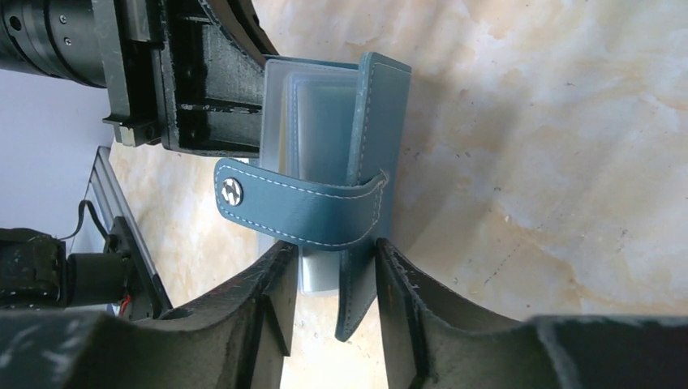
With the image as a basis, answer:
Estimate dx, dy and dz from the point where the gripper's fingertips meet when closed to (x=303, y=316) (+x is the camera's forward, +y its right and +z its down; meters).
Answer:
(0.086, -0.023, 0.060)

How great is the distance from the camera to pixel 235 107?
0.168 meters

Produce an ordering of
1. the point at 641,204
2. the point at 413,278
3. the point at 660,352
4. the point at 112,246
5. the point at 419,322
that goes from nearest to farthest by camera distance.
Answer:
the point at 660,352 < the point at 419,322 < the point at 413,278 < the point at 641,204 < the point at 112,246

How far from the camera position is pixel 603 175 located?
13.2 centimetres

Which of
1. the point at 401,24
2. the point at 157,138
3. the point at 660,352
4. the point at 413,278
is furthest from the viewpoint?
the point at 401,24

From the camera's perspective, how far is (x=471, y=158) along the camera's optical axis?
0.551 feet

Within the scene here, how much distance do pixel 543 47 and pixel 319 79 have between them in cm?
10.0

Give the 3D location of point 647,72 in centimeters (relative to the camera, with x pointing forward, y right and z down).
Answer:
(12.7, 11.1, -4.6)

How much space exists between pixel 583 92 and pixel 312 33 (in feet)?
0.609

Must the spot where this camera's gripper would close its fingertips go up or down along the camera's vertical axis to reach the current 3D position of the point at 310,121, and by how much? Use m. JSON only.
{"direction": "up", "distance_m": 0.049}

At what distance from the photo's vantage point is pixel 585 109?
138 mm

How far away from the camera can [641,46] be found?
129 millimetres

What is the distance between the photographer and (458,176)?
171mm

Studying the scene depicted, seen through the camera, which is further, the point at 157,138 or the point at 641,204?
the point at 157,138

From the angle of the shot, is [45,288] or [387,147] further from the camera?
[45,288]

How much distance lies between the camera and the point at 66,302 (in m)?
0.372

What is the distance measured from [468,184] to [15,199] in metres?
0.755

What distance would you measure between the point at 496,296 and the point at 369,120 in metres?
0.096

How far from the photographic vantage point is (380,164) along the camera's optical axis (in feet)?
0.466

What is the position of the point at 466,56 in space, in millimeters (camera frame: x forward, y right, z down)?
(175, 61, -70)

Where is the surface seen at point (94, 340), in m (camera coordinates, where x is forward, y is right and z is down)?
(0.032, -0.023, 0.013)

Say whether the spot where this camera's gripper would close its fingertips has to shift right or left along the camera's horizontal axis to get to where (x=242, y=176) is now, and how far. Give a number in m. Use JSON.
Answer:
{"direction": "left", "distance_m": 0.030}

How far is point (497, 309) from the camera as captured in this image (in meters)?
0.153

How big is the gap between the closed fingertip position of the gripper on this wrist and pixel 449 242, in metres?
0.060

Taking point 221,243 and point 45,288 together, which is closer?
point 221,243

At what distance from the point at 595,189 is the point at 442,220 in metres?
0.065

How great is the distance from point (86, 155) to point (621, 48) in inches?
29.78
